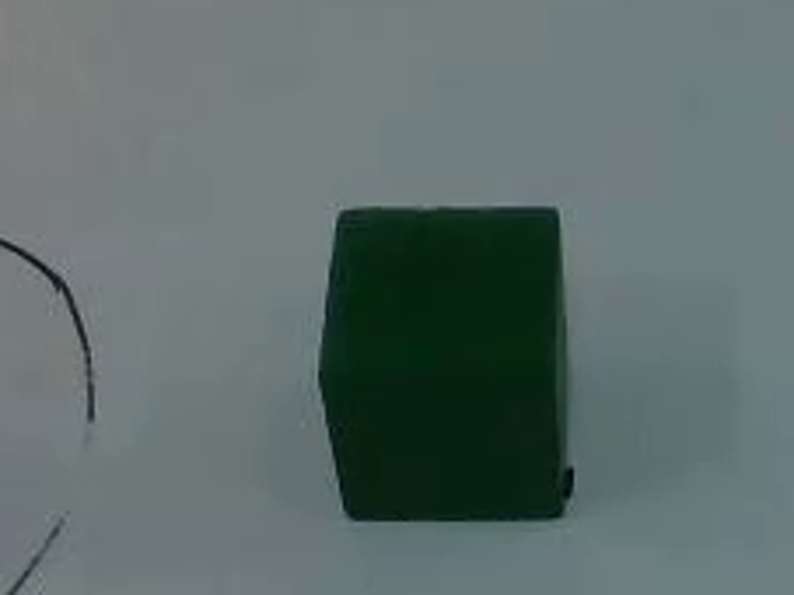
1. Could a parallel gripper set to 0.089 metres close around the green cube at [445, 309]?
yes
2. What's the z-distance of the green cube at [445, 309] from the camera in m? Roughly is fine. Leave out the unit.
0.44
